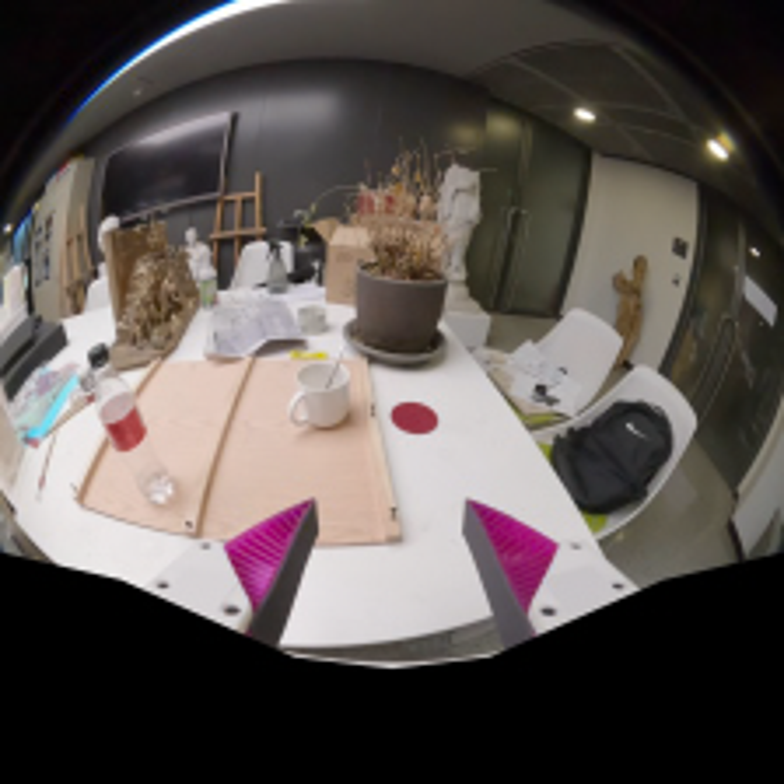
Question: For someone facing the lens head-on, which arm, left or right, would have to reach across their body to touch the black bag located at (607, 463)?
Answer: Right

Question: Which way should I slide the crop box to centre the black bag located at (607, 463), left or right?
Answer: Right

